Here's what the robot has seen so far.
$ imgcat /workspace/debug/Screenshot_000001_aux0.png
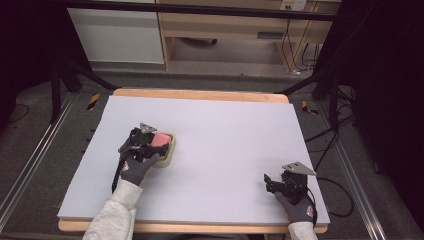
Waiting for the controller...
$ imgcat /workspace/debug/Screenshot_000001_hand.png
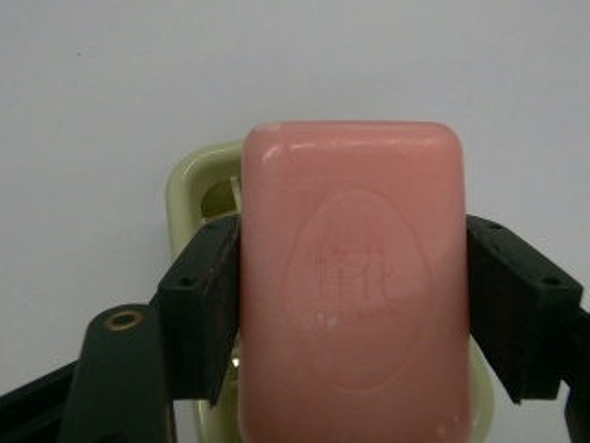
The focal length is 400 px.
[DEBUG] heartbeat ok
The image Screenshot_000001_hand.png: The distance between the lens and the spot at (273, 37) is 225 mm.
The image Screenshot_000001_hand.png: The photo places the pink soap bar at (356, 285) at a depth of 80 mm.
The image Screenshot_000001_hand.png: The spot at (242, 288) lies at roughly 86 mm from the camera.
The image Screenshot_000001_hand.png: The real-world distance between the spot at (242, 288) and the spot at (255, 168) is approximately 26 mm.
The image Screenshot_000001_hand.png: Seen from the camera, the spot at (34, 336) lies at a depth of 150 mm.
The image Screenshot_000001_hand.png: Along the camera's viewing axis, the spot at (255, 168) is 86 mm out.
